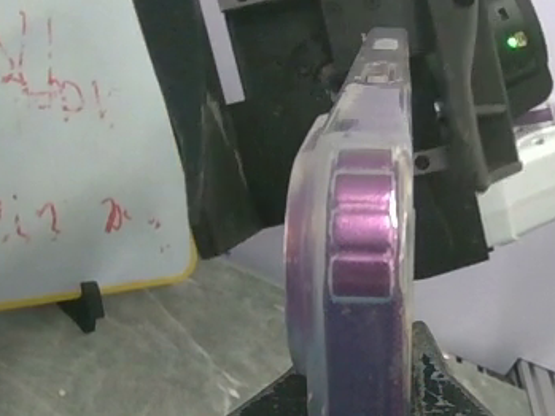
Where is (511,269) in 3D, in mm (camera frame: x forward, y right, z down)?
(771, 274, 71)

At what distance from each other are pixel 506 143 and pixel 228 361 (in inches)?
16.71

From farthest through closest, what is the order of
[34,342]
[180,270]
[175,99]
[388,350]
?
[180,270] > [34,342] > [175,99] > [388,350]

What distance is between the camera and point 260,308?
2.324 feet

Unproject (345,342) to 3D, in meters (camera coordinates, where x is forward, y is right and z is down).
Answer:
(0.065, 0.007, 0.013)

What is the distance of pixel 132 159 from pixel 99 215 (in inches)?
2.29

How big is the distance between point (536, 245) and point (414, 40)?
0.567m

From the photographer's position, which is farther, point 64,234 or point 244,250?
point 244,250

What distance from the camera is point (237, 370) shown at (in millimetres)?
613

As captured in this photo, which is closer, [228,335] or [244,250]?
[228,335]

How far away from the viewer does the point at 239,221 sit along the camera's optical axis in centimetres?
23.2

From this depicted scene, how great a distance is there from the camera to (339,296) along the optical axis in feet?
0.211

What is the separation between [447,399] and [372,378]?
32 millimetres

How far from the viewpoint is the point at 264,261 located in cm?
79.3

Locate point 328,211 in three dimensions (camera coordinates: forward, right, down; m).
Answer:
(0.066, 0.005, 0.000)

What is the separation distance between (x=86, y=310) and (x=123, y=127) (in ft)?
0.520

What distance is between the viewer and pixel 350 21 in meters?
0.259

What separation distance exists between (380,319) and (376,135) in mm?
21

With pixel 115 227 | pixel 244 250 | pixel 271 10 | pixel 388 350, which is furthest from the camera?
pixel 244 250

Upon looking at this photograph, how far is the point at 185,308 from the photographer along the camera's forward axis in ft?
2.176

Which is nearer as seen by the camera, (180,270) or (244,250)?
(180,270)

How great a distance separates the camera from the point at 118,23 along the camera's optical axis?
24.83 inches

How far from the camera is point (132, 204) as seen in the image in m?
0.629
